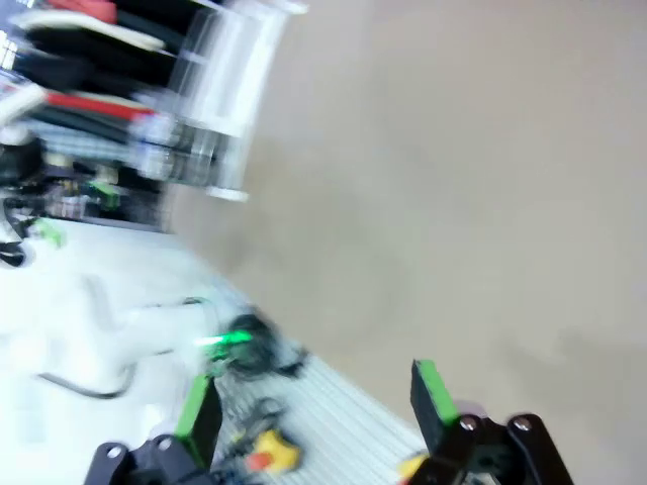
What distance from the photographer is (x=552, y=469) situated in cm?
7.1

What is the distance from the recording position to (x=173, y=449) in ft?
0.321
